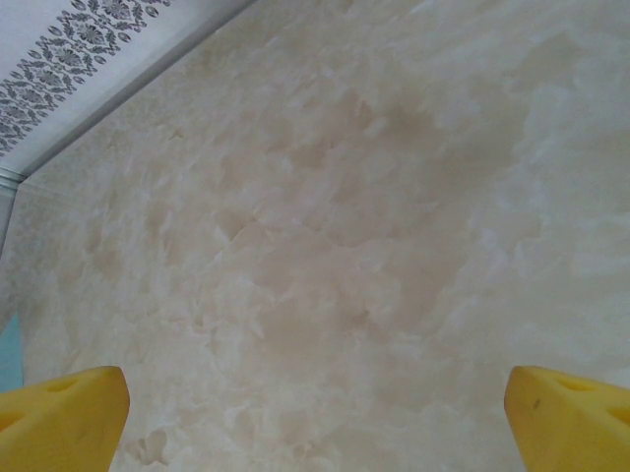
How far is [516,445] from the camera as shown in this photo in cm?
17.6

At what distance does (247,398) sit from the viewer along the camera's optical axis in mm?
274

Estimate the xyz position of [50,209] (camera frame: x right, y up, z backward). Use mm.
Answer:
(-418, 48, -606)

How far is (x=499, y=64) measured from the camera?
229 mm

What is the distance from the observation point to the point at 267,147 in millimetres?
334

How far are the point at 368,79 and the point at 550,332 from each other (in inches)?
8.15

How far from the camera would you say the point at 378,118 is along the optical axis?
27.1 centimetres

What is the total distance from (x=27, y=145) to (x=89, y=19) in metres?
0.34

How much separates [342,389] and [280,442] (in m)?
0.06

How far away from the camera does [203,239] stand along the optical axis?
1.157 ft

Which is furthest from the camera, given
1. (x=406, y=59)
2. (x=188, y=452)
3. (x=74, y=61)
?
(x=74, y=61)

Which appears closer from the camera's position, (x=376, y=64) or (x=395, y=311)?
(x=395, y=311)

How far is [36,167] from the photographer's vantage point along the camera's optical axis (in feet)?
2.37

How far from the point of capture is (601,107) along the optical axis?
19.1 cm

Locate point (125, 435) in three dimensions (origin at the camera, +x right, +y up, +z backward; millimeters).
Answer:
(-171, -176, -345)

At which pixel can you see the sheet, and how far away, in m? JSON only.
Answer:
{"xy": [8, 354], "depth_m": 0.552}

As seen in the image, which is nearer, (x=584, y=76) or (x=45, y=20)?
(x=584, y=76)

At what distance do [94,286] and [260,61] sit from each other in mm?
317
